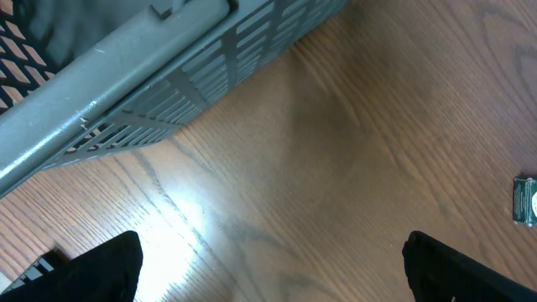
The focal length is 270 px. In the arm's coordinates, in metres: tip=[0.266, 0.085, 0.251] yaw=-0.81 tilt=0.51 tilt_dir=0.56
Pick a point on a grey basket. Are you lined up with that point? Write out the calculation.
Grey basket: at (149, 76)
Going straight down, the gripper lands at: (247, 186)
Gap right in the picture ≈ -0.052 m
Gap up in the picture ≈ 0.069 m
Picture right, in the arm's axes = (cos(yaw), sin(yaw)) = (cos(-0.81), sin(-0.81)) = (0.689, -0.724)
Picture up, in the arm's axes = (-sin(yaw), cos(yaw)) = (0.724, 0.689)
Move = gap right × picture right + gap up × picture up = -0.052 × (0.689, -0.724) + 0.069 × (0.724, 0.689) = (0.014, 0.085) m
Target = tip + move = (0.266, 0.085) + (0.014, 0.085) = (0.280, 0.170) m
Length of the move = √(0.014² + 0.085²) = 0.086 m
Lined up (within 0.02 m)? 0.086 ≥ 0.02, so no
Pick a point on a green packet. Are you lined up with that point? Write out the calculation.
Green packet: at (524, 185)
Going straight down, the gripper lands at: (247, 186)
Gap right in the picture ≈ 0.380 m
Gap up in the picture ≈ 0.003 m
Picture right, in the arm's axes = (cos(yaw), sin(yaw)) = (cos(-0.81), sin(-0.81)) = (0.689, -0.724)
Picture up, in the arm's axes = (-sin(yaw), cos(yaw)) = (0.724, 0.689)
Move = gap right × picture right + gap up × picture up = 0.380 × (0.689, -0.724) + 0.003 × (0.724, 0.689) = (0.264, -0.273) m
Target = tip + move = (0.266, 0.085) + (0.264, -0.273) = (0.530, -0.188) m
Length of the move = √(0.264² + (-0.273)²) = 0.380 m
Lined up (within 0.02 m)? 0.380 ≥ 0.02, so no
